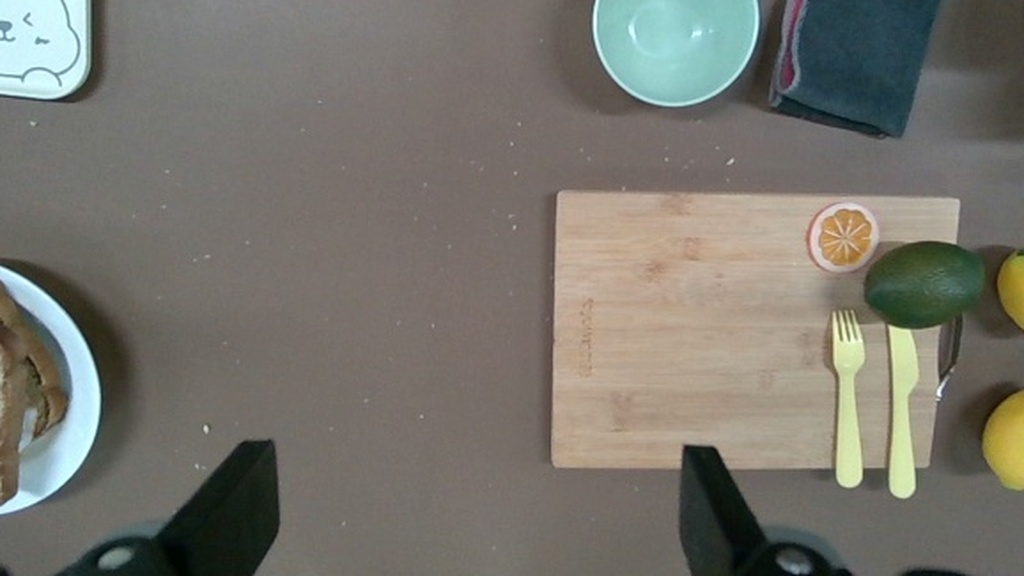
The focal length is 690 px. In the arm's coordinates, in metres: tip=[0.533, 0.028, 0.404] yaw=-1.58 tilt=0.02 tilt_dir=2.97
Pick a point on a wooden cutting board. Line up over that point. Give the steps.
Wooden cutting board: pixel (693, 302)
Where the gripper would land: (514, 219)
Offset right in the picture ~ 0.147 m
Offset up in the picture ~ -0.069 m
Picture right, in the arm's axes = (cos(yaw), sin(yaw)) = (cos(-1.58), sin(-1.58)) = (-0.009, -1.000)
Picture up, in the arm's axes = (-sin(yaw), cos(yaw)) = (1.000, -0.009)
Move = offset right * picture right + offset up * picture up = 0.147 * (-0.009, -1.000) + (-0.069) * (1.000, -0.009) = (-0.070, -0.146) m
Target = tip + move = (0.533, 0.028) + (-0.070, -0.146) = (0.463, -0.118) m
Distance to move = sqrt((-0.070)**2 + (-0.146)**2) = 0.162 m
Lined up to begin with (within 0.02 m)? 0.162 >= 0.02, so no
